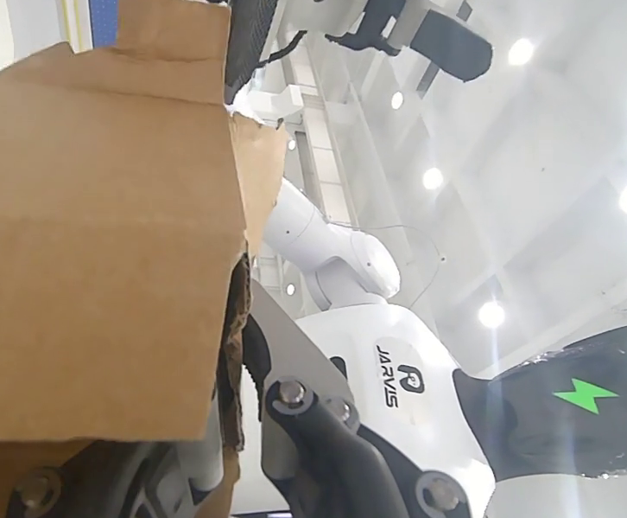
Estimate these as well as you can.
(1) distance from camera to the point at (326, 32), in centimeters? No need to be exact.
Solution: ~23 cm
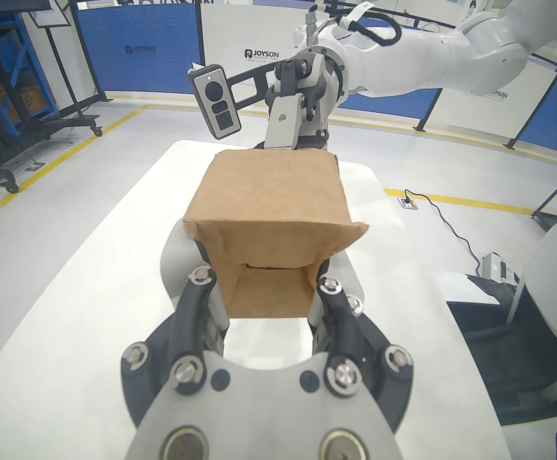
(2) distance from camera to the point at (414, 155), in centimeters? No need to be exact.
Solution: ~220 cm
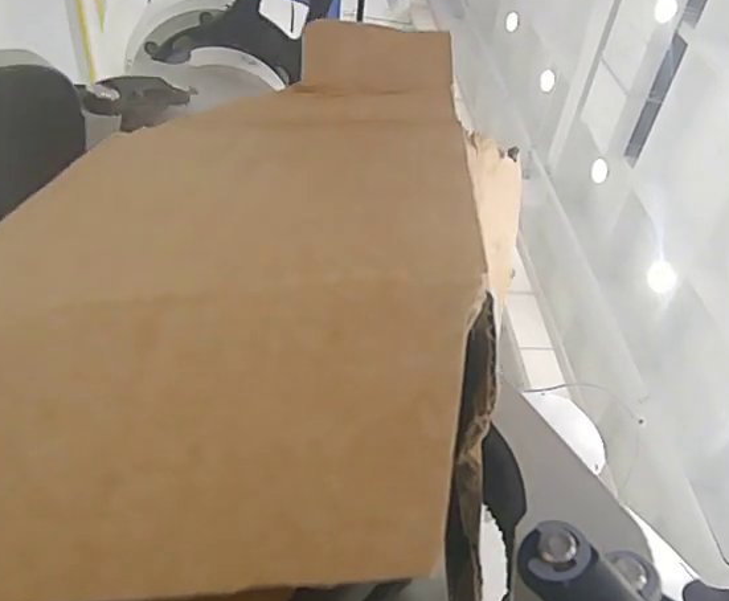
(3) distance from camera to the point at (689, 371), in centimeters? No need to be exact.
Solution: ~485 cm
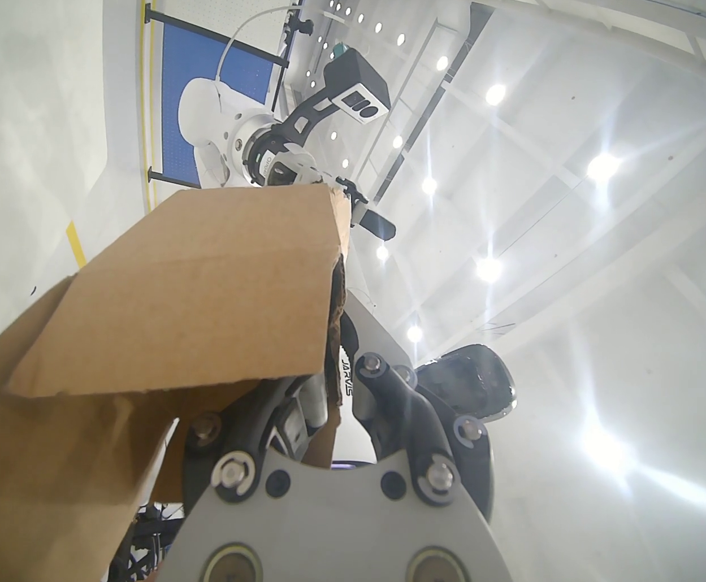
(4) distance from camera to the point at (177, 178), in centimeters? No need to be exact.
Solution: ~297 cm
